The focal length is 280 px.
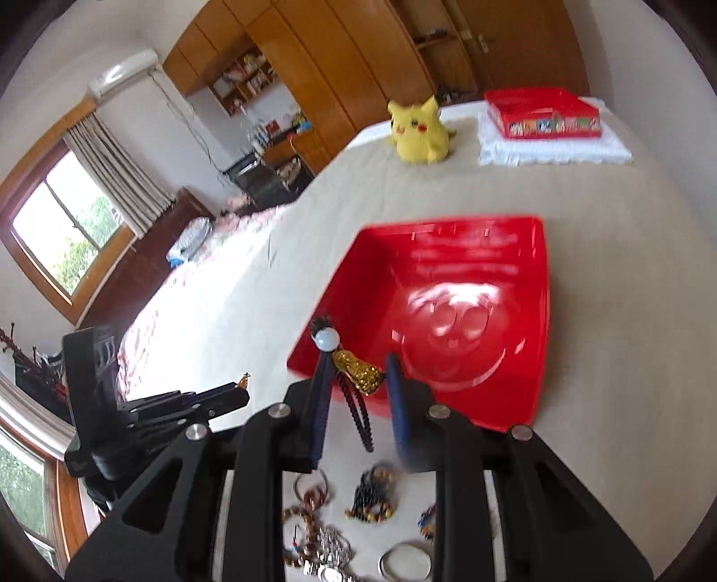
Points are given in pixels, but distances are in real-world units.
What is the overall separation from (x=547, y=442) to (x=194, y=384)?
1.949ft

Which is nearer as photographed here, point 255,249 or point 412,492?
point 412,492

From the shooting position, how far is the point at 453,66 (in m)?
1.465

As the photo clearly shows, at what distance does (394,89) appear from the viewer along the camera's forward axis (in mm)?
1587

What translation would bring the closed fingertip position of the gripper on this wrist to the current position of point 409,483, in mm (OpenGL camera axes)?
(46, -146, -86)

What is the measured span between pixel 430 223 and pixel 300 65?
7.182ft

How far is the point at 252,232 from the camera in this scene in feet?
5.810

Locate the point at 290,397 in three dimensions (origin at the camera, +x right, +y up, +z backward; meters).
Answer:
(-0.024, -0.036, -0.089)

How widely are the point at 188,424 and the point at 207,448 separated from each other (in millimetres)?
139

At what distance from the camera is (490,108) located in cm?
51.4

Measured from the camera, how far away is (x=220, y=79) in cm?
214.3

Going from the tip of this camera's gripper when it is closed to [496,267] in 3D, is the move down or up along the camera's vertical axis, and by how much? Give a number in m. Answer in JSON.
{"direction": "up", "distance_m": 0.071}

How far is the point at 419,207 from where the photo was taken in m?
0.479

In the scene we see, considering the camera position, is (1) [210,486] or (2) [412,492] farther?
(2) [412,492]

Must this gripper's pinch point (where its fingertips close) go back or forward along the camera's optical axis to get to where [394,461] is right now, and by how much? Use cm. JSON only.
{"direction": "forward", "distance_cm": 10.8}

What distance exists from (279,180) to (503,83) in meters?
2.178

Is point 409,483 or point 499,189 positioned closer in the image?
point 409,483

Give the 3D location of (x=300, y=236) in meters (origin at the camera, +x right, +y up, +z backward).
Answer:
(-0.139, 0.134, -0.623)

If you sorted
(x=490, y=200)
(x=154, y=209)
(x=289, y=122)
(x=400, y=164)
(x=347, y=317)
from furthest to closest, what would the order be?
(x=289, y=122), (x=154, y=209), (x=400, y=164), (x=490, y=200), (x=347, y=317)

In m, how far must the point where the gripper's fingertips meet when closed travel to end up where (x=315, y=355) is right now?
0.205

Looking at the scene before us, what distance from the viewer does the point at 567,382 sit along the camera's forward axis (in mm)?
199

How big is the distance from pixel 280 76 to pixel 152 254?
1.919m

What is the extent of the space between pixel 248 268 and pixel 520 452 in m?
0.695

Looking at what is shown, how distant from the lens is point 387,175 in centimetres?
62.2

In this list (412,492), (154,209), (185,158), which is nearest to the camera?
(412,492)

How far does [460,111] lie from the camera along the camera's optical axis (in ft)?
2.408

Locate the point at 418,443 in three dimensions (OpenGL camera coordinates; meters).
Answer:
(0.017, -0.043, -0.069)
